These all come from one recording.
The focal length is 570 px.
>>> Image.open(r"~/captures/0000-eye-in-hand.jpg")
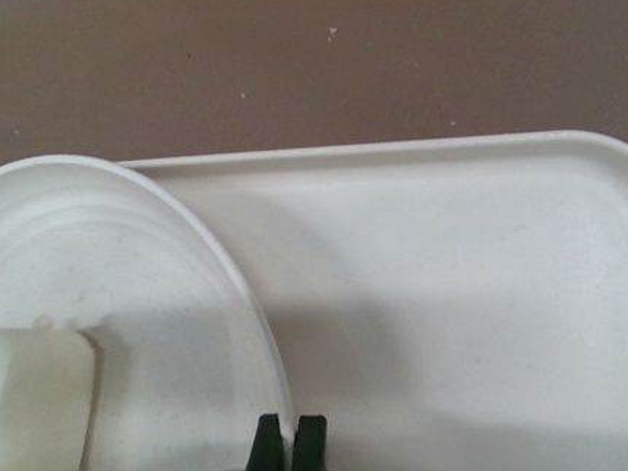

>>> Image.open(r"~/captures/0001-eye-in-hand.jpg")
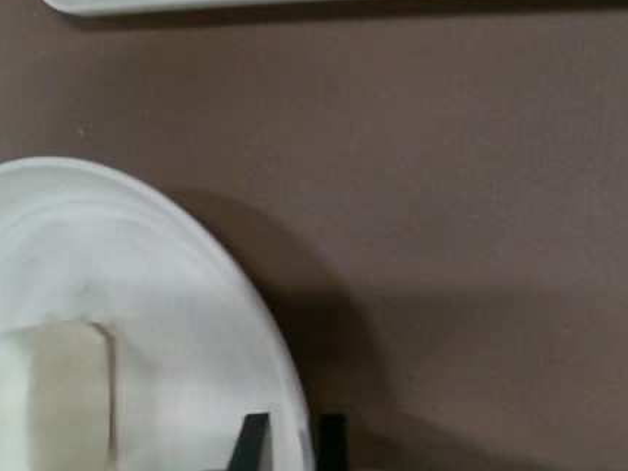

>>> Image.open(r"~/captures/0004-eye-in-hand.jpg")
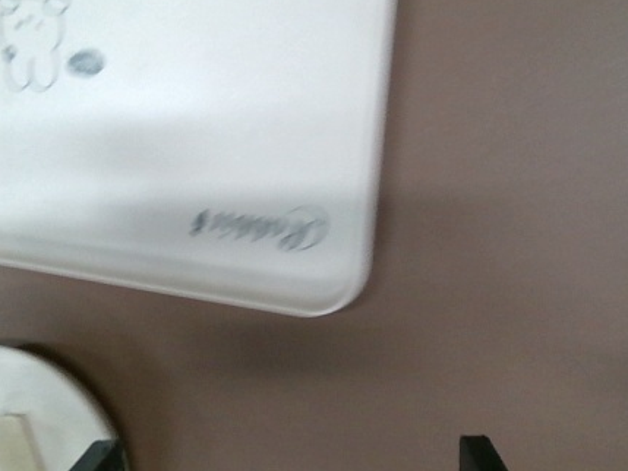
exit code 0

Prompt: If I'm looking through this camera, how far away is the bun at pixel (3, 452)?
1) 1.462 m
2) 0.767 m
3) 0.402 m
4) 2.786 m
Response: 3)

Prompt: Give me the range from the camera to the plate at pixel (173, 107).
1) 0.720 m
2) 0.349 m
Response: 2)

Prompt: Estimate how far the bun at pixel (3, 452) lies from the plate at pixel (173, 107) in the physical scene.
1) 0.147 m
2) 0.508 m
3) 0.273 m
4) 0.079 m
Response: 3)

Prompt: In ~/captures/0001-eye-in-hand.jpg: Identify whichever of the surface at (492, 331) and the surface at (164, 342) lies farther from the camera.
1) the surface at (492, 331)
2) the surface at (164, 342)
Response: 2)

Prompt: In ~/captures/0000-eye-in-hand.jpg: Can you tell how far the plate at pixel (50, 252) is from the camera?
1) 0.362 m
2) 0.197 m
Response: 2)

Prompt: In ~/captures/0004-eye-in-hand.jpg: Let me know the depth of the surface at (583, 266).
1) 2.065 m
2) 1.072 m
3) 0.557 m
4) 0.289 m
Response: 4)

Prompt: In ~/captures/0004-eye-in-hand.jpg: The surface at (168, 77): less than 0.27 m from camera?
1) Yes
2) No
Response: 2)

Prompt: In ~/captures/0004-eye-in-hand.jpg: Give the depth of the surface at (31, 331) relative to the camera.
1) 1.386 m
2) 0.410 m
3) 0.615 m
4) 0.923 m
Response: 2)

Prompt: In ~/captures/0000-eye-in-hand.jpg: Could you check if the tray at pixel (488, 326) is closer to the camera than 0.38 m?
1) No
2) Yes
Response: 2)

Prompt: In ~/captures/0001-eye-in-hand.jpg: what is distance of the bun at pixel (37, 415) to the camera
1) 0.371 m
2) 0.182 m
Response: 2)

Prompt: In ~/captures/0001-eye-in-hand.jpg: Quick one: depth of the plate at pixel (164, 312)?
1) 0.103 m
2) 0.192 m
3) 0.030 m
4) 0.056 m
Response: 2)

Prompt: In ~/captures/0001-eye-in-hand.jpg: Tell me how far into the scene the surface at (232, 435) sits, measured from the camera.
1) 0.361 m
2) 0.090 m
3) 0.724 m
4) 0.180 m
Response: 4)

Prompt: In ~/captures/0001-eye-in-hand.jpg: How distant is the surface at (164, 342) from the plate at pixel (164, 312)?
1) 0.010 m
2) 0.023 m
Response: 1)

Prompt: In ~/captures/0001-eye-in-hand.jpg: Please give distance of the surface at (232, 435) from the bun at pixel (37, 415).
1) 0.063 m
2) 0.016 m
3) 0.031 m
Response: 1)

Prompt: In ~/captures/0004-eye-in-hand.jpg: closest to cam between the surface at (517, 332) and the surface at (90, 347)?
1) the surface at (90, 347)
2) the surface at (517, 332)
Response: 2)

